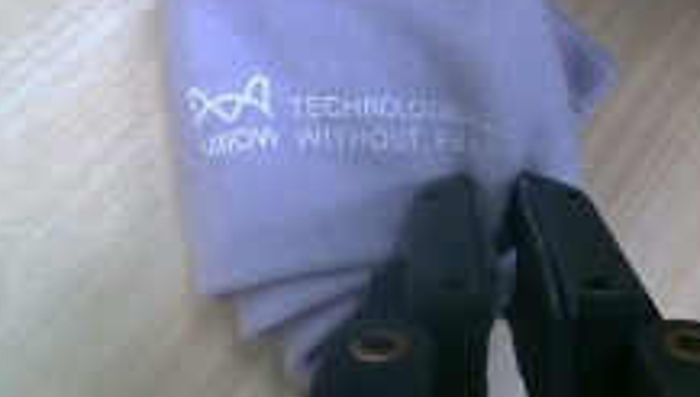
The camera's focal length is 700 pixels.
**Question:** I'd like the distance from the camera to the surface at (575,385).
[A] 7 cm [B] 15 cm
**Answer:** A

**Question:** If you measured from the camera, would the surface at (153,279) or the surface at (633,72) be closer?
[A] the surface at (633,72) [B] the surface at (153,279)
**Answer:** B

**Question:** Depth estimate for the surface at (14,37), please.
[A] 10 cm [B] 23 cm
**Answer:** A

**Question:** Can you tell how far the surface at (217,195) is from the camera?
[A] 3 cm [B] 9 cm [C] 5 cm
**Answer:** B

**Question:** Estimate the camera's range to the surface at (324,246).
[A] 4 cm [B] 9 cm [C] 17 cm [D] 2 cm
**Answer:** B

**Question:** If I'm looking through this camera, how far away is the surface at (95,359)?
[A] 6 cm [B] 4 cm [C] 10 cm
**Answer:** C

